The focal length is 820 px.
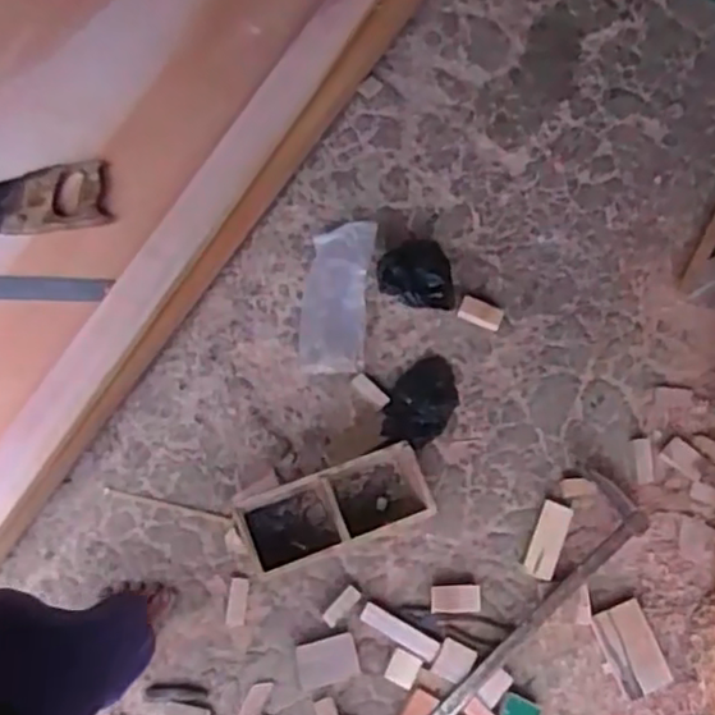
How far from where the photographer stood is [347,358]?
143.4 cm

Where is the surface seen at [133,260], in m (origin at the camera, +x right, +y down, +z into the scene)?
(-0.363, -0.156, 1.374)

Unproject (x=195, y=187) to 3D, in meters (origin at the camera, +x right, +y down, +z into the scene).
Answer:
(-0.275, -0.288, 1.436)

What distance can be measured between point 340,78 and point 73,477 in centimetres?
85.4

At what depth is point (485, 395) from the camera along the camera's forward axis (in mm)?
1430

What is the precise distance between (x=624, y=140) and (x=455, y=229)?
0.409 metres

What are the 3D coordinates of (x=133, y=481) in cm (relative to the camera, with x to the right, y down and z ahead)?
(-36.3, 20.4, 135.2)

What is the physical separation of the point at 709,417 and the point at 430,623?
2.015 feet

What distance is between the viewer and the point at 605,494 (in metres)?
1.343

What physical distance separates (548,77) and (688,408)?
0.724m

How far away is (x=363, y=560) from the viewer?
133.8 cm

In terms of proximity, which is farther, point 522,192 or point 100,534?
point 522,192

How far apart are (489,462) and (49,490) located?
723 millimetres

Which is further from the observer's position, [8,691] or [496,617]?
[496,617]

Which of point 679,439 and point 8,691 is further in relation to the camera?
point 679,439

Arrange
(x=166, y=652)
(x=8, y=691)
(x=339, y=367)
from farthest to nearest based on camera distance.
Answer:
(x=339, y=367) > (x=166, y=652) > (x=8, y=691)

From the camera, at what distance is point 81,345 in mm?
1361

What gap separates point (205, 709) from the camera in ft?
4.098

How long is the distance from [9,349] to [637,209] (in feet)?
3.773

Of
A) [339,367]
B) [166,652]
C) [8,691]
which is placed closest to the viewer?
[8,691]

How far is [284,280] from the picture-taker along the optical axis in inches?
58.10

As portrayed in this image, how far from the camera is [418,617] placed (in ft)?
4.262

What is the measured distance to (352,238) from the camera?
4.829 ft
